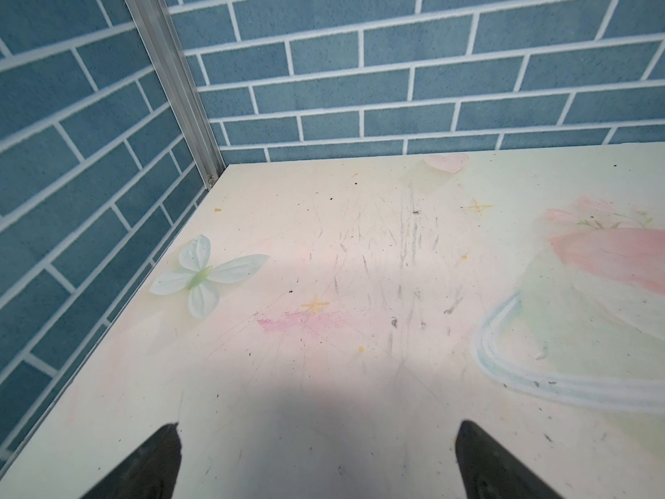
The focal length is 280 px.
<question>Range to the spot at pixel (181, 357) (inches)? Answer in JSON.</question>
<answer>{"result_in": 8.2}</answer>
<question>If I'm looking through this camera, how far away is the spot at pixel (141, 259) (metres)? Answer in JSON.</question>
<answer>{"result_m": 0.353}</answer>
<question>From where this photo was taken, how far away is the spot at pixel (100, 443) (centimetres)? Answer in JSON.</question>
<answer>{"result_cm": 16.8}</answer>
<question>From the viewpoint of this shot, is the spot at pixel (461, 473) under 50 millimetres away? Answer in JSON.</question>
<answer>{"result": false}</answer>
